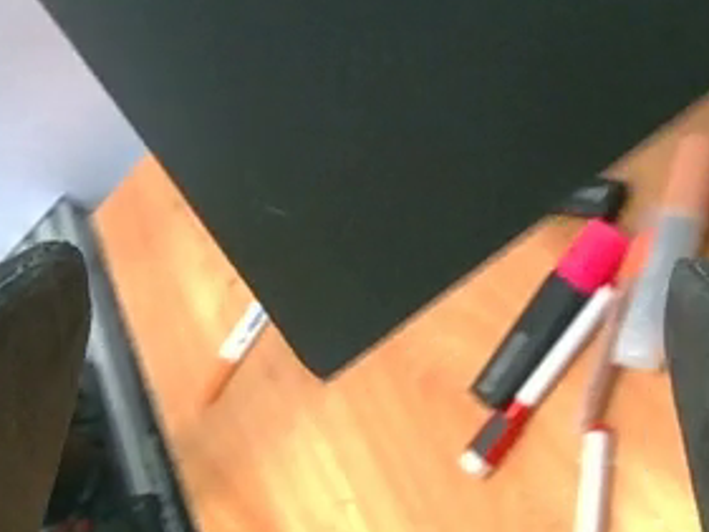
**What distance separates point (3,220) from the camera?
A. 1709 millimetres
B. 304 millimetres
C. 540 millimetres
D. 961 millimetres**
D

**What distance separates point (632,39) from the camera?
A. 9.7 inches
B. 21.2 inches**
A

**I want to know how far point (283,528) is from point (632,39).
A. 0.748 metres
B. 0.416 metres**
B

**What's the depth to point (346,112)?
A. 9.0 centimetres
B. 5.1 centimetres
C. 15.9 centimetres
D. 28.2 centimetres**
D

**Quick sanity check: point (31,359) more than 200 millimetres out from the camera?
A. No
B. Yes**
A

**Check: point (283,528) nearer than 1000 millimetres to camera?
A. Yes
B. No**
A

